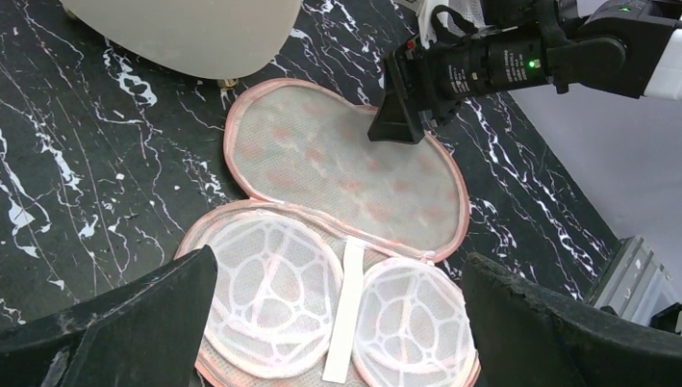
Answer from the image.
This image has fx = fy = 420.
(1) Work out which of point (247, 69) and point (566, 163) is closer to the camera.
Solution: point (247, 69)
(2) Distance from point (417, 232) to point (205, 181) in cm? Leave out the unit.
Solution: 25.0
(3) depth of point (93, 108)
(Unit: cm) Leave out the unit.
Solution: 38.3
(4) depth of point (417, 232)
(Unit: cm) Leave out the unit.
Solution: 49.9
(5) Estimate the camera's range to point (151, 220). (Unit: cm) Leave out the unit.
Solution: 36.7
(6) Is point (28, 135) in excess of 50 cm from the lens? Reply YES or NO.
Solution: NO
